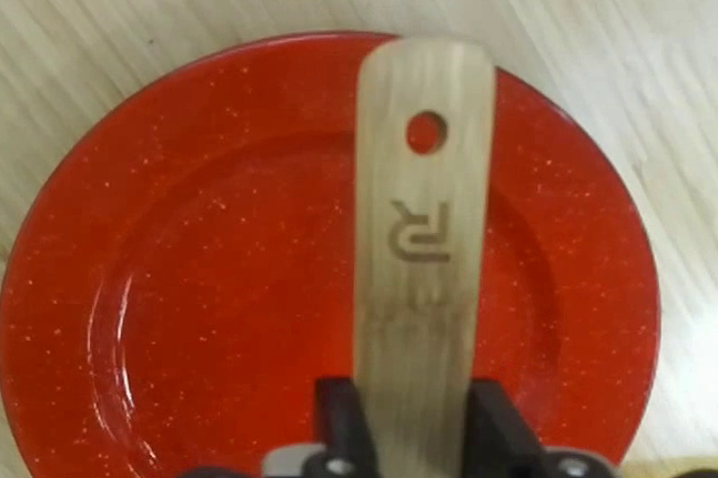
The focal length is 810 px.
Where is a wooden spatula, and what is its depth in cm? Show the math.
Pixel: (428, 77)
Edge pixels: (355, 305), (477, 308)
Apparent span = √((477 − 355)² + (308 − 305)²) = 122 px
Real span ≈ 2.3 cm
Depth = focal length × real span / apparent span = 810 × 2.3 / 122 = 15.3 cm
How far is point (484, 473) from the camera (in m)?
0.15
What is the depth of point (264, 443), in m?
0.36
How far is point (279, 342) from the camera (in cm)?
34.0
